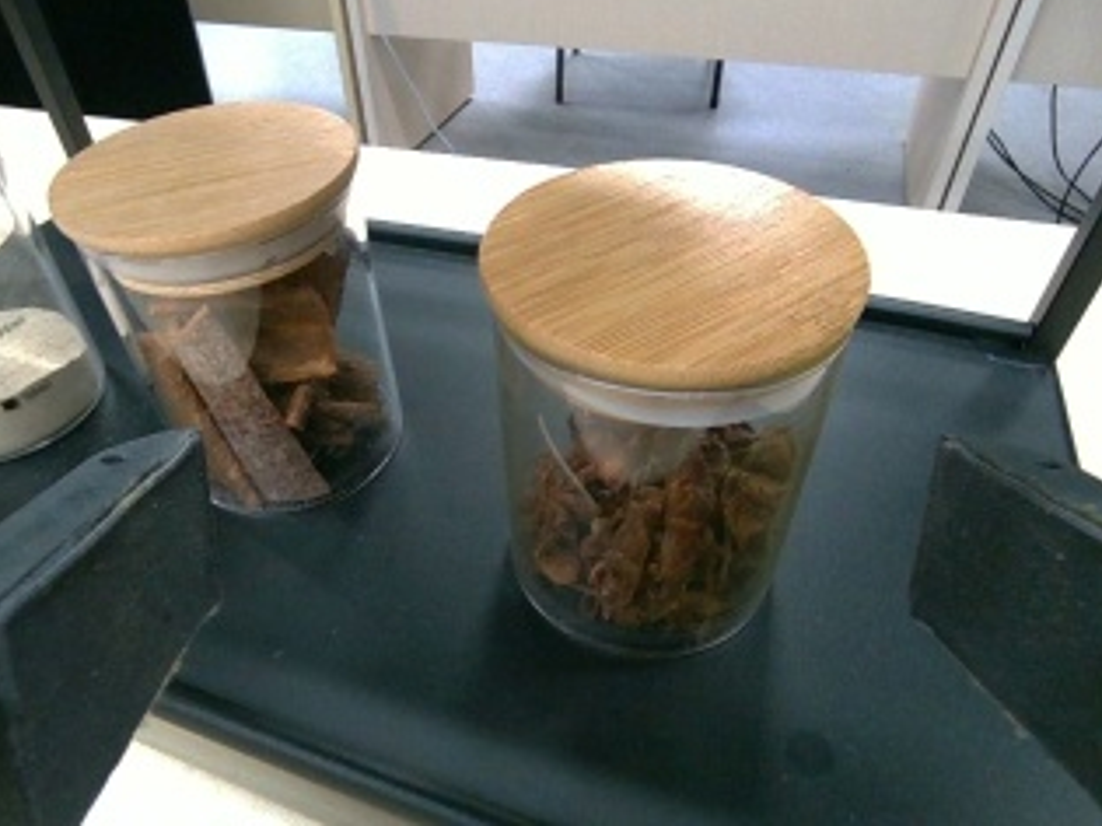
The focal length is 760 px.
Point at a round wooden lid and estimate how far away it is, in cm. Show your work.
Location: (676, 274)
Edge pixels: (481, 276), (865, 276)
Size in the image = 865 - 481 = 384 px
True size ≈ 6.5 cm
Depth = focal length · true size / size in the image = 760 · 6.5 / 384 = 12.9 cm
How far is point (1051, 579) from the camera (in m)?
0.070
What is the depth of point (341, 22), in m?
1.519
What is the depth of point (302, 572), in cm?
19.3
